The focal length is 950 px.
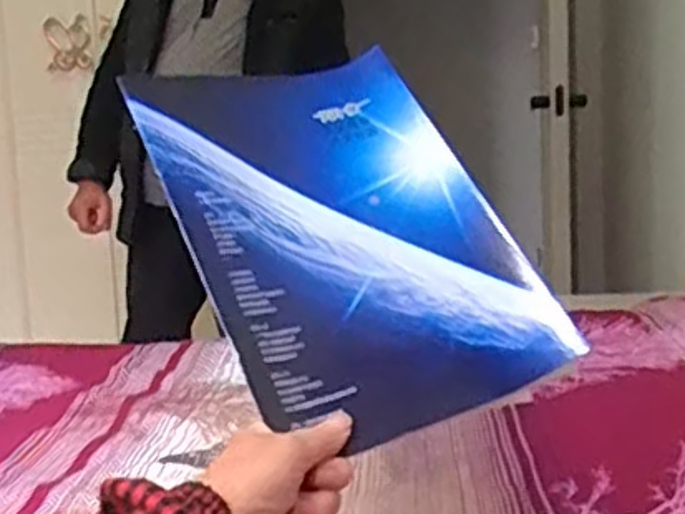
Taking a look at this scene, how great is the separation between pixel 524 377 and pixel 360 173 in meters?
0.184

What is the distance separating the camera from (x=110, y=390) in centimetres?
157.9

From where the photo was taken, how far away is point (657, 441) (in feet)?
3.572

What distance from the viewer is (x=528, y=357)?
0.588m

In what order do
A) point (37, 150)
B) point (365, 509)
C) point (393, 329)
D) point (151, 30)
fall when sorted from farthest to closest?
point (37, 150) → point (151, 30) → point (365, 509) → point (393, 329)

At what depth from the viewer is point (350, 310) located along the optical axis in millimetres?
591

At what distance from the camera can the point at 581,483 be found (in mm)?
1043

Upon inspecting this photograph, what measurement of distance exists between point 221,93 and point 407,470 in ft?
1.981

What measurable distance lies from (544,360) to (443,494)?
493 mm

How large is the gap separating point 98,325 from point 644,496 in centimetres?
208.4

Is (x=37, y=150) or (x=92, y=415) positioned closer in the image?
(x=92, y=415)

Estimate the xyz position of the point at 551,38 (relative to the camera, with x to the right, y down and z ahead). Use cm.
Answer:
(58.0, -60.5, 262.8)

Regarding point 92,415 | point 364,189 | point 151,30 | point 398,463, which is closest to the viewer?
point 364,189

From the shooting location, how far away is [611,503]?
3.261ft

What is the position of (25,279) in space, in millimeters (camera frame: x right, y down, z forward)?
(-923, 65, 2796)

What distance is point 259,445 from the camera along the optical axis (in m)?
0.483

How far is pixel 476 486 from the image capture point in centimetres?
105.6

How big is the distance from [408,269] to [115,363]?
1.240 metres

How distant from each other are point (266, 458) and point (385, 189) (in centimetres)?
23.3

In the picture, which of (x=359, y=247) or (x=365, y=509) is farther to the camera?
(x=365, y=509)

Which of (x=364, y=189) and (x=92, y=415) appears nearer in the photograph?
(x=364, y=189)

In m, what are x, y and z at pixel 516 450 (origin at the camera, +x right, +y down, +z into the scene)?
(0.213, 0.236, 1.157)

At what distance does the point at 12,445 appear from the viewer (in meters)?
1.336
